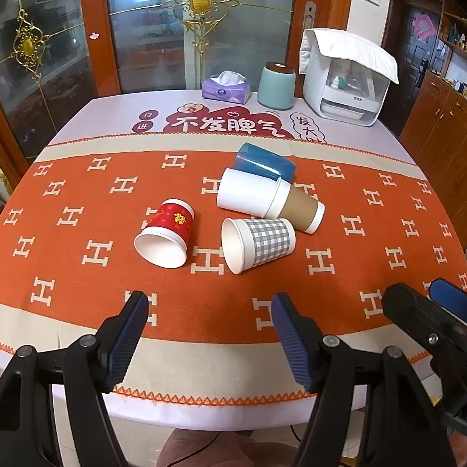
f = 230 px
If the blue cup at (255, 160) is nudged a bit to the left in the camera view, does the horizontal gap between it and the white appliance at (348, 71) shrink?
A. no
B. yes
A.

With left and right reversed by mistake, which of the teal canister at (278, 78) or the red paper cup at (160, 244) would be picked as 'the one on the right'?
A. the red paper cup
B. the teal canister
A.

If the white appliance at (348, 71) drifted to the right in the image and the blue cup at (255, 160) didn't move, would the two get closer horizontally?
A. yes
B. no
B.

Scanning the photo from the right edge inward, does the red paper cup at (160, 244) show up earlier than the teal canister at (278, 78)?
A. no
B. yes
A.

